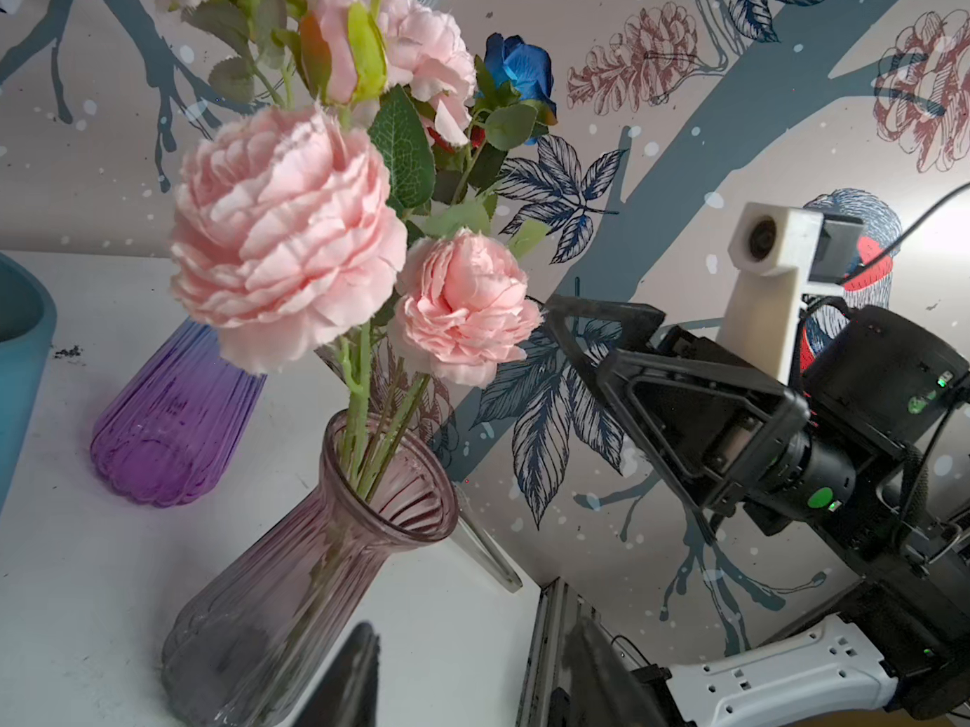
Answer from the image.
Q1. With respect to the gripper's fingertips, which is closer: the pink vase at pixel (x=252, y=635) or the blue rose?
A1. the pink vase

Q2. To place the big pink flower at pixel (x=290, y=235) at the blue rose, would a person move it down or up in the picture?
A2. up

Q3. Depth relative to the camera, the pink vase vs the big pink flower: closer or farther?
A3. farther

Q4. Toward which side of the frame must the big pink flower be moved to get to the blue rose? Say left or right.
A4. right

